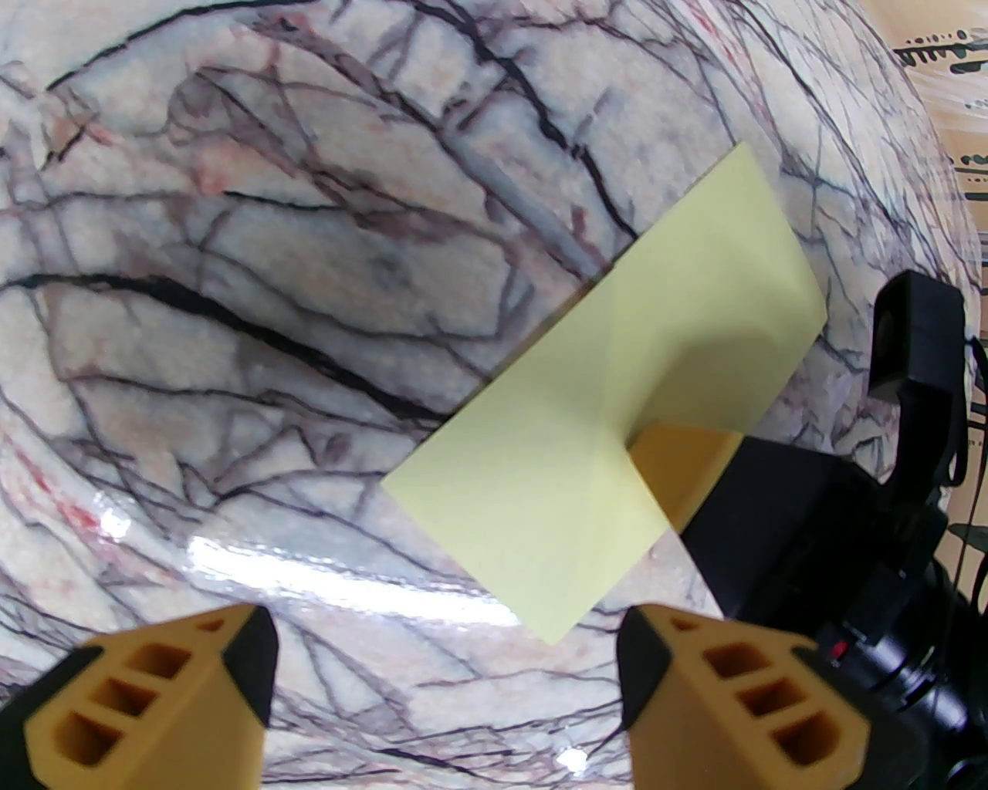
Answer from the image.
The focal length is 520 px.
**Question:** how far left right up down to get on the paper seen at x=708, y=314
(in inches)
**Answer:** right 4.2; up 1.0

**Question:** tcp to the paper seen at x=708, y=314 along the approach axis, how far
(in inches) Leave out the unit.
**Answer:** 4.0

